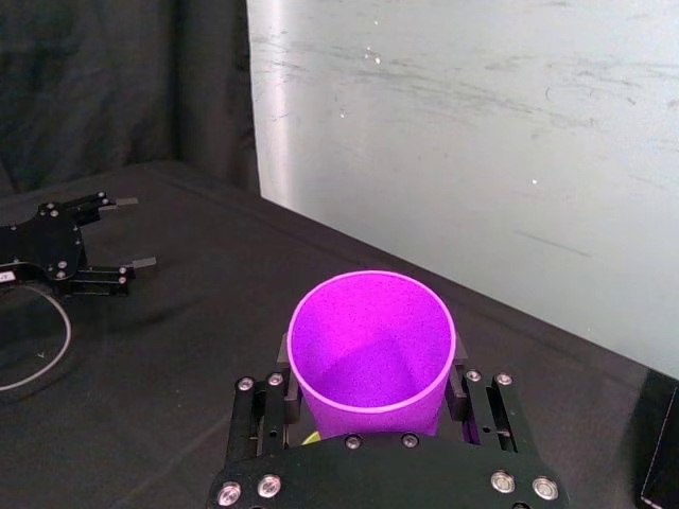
Question: the depth at the spot at pixel [106, 88]?
Answer: 27.5 inches

Question: Need depth of the spot at pixel [342, 87] from the camera.
Answer: 31.9 inches

Question: Is the distance from the camera to the spot at pixel [648, 94] smaller than the distance from the camera to the spot at pixel [255, 39]?
Answer: yes

